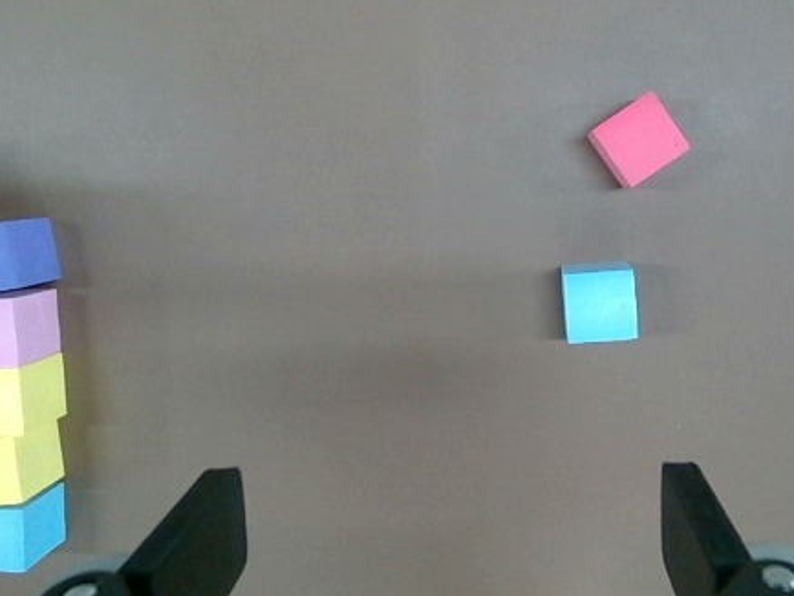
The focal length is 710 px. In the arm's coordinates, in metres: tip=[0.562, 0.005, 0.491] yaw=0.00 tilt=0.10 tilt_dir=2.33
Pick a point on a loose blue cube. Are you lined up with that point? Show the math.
Loose blue cube: pixel (600, 306)
Where the gripper would land: (520, 261)
Gap right in the picture ≈ 0.069 m
Gap up in the picture ≈ -0.033 m
Picture right, in the arm's axes = (cos(yaw), sin(yaw)) = (cos(0.00), sin(0.00)) = (1.000, 0.000)
Picture up, in the arm's axes = (-sin(yaw), cos(yaw)) = (0.000, 1.000)
Move = gap right × picture right + gap up × picture up = 0.069 × (1.000, 0.000) + (-0.033) × (0.000, 1.000) = (0.069, -0.033) m
New position = tip + move = (0.562, 0.005) + (0.069, -0.033) = (0.631, -0.028) m
Length of the move = √(0.069² + (-0.033)²) = 0.076 m
Lined up (within 0.02 m)? 0.076 ≥ 0.02, so no
